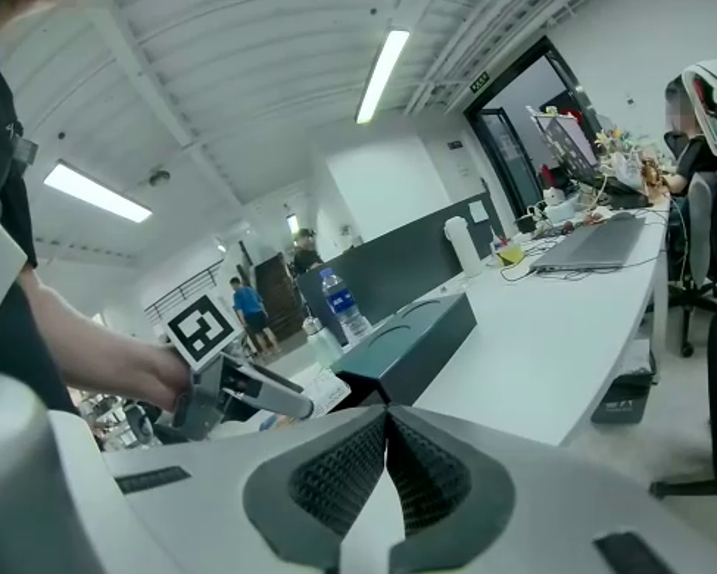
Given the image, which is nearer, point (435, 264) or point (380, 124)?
point (435, 264)

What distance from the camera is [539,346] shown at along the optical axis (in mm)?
234

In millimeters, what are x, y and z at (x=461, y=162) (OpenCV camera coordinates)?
(1607, -2031, 3071)

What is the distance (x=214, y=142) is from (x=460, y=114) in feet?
12.58

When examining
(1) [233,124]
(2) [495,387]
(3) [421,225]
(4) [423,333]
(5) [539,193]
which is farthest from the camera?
(5) [539,193]

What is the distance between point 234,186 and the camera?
297.4 centimetres

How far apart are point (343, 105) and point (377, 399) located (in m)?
3.21

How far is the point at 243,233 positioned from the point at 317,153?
6.532ft

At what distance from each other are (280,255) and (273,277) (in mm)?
413

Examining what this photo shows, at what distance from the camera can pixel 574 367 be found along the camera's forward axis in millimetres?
170

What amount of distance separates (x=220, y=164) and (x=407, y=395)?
3.20 m

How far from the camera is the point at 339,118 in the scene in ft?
8.50

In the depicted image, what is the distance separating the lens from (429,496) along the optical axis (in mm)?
65

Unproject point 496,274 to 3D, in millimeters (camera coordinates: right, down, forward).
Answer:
(405, -39, 577)

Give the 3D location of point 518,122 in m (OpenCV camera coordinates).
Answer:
(2.587, -2.812, 2.646)

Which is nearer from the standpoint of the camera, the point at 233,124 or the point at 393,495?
the point at 393,495

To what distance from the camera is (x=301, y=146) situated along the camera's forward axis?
9.356 feet

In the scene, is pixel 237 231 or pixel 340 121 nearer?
pixel 340 121

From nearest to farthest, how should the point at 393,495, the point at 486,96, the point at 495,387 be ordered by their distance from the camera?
the point at 393,495 < the point at 495,387 < the point at 486,96

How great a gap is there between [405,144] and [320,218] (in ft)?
5.97

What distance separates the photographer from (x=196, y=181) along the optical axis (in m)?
2.38

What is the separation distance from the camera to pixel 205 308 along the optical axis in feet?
0.73

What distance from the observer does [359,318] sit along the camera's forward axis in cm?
56.8
